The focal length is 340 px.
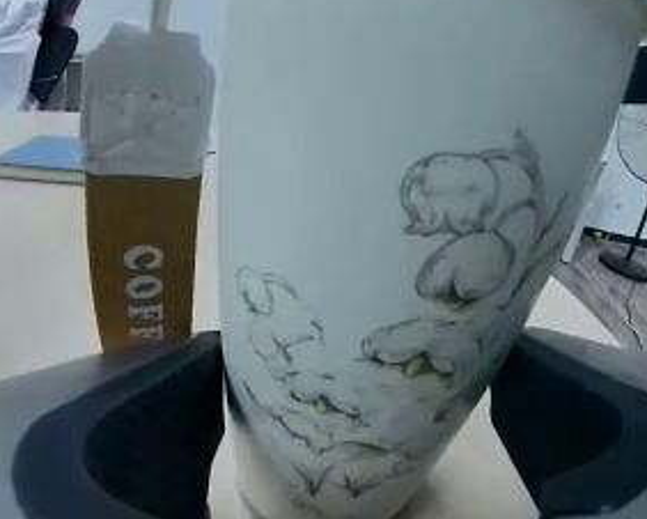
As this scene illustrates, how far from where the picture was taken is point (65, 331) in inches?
7.11

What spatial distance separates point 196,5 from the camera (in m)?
2.494

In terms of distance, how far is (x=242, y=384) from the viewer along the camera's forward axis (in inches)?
3.04

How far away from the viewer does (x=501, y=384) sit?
0.082 meters

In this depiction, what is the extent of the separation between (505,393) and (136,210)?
0.304 ft

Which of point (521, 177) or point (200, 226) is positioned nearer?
point (521, 177)

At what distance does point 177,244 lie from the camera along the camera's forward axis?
0.240ft

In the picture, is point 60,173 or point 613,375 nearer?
point 613,375

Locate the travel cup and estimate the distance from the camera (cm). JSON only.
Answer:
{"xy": [409, 203], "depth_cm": 4.1}

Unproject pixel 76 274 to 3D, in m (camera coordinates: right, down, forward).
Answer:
(-0.169, 0.018, 0.222)

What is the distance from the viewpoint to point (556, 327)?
24.4 cm

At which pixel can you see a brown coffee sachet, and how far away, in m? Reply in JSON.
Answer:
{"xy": [145, 191], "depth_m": 0.063}

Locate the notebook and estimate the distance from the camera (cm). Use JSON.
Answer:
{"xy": [42, 155], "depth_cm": 34.5}

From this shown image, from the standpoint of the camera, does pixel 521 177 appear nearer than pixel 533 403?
Yes

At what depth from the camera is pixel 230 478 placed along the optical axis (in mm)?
137

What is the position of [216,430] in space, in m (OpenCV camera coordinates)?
(-0.027, 0.044, 0.087)

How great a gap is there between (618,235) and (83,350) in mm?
3700

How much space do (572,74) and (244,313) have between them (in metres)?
0.064

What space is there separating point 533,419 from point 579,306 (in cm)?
27.2

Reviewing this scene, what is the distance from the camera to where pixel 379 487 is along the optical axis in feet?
0.271
